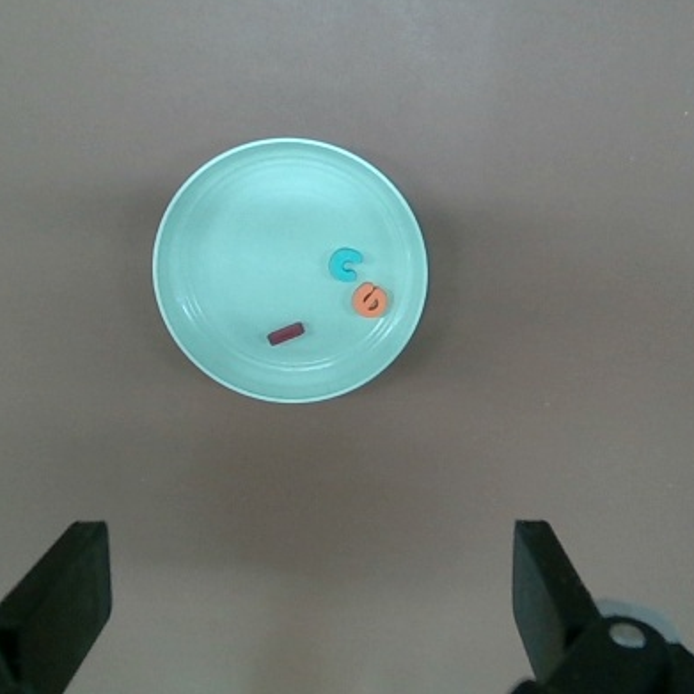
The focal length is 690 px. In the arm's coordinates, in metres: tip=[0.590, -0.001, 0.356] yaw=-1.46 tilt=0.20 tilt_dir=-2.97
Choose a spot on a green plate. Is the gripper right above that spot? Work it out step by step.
Green plate: at (235, 242)
Spot straight below the gripper: (336, 220)
Error right in the image ≈ -0.075 m
Error up in the image ≈ -0.016 m
Image right, in the arm's axes = (cos(yaw), sin(yaw)) = (cos(-1.46), sin(-1.46)) = (0.111, -0.994)
Image up, in the arm's axes = (-sin(yaw), cos(yaw)) = (0.994, 0.111)
Move = error right * image right + error up * image up = -0.075 * (0.111, -0.994) + (-0.016) * (0.994, 0.111) = (-0.024, 0.073) m
Target = tip + move = (0.590, -0.001) + (-0.024, 0.073) = (0.566, 0.072) m
Distance to move = sqrt((-0.024)^2 + 0.073^2) = 0.077 m
Lined up (within 0.02 m)? 0.077 >= 0.02, so no
